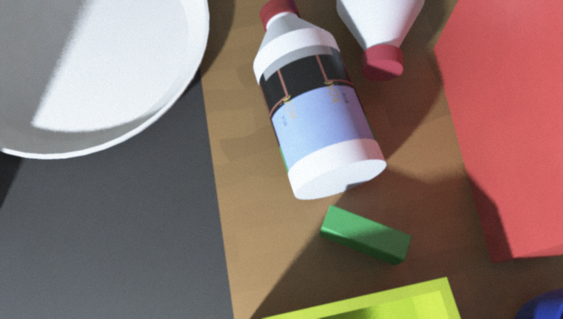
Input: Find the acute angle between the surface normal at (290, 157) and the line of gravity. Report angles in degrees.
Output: 63 deg
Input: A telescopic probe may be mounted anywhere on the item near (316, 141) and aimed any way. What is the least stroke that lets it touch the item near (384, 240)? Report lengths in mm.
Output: 13 mm
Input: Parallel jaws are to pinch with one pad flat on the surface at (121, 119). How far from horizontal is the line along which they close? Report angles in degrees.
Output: 90 deg
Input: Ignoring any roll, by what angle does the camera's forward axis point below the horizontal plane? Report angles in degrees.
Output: 70 deg
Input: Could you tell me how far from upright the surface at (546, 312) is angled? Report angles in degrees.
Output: 1 deg
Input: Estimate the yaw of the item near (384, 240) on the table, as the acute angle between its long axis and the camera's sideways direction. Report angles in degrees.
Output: 22 deg
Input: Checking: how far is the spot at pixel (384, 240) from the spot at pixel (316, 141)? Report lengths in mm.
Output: 79 mm
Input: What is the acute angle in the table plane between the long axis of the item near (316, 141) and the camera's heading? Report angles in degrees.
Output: 12 deg
